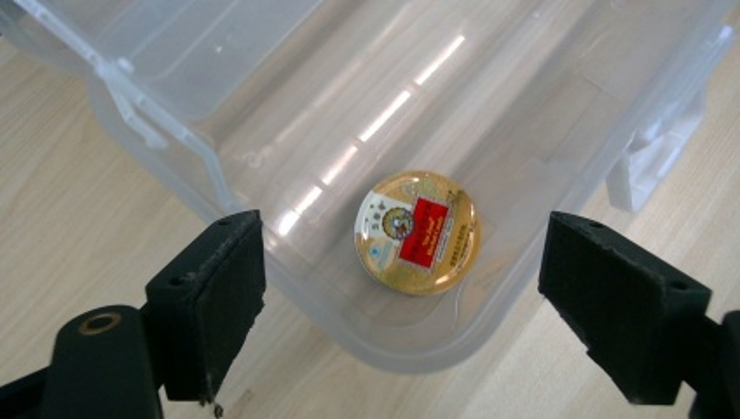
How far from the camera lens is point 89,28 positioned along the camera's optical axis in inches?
10.76

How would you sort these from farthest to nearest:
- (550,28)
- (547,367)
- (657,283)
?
(550,28) → (547,367) → (657,283)

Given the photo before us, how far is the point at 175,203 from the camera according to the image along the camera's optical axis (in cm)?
24.2

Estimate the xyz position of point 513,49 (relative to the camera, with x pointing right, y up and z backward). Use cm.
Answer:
(9.9, 11.0, -26.0)

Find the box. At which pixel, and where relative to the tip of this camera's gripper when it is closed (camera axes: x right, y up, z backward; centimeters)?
[219,105], offset (-11.2, 7.8, -14.4)

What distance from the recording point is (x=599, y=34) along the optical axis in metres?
0.261

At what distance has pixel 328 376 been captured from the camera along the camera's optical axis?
8.54 inches

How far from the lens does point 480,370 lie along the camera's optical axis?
215 millimetres

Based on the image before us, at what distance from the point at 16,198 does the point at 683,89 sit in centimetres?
36.9

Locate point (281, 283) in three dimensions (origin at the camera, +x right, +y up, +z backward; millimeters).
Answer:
(-54, -45, -229)

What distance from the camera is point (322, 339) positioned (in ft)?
0.727

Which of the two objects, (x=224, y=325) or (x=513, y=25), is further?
(x=513, y=25)

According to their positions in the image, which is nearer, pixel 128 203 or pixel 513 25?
pixel 128 203

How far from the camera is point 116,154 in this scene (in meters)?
0.251

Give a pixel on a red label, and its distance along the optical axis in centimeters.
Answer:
(417, 233), 20.9 centimeters

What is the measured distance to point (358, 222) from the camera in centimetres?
21.1

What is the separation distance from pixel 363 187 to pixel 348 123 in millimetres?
46

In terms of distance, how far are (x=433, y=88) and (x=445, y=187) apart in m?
0.081

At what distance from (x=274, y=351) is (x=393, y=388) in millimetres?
72
